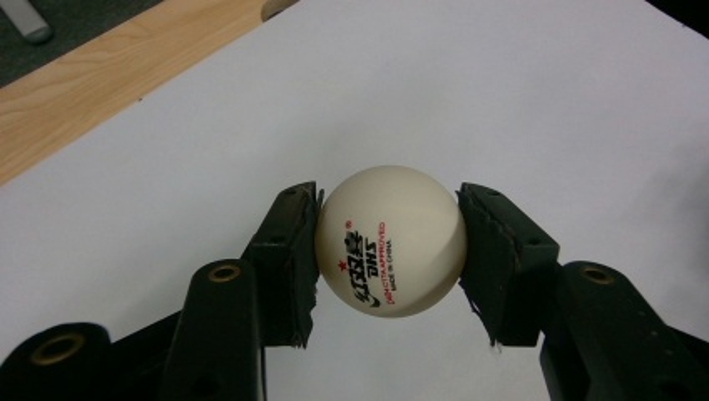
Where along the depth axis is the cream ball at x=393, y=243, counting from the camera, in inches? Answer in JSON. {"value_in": 3.2}
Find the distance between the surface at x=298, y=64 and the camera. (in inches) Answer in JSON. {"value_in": 11.3}
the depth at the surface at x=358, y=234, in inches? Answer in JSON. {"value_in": 3.3}
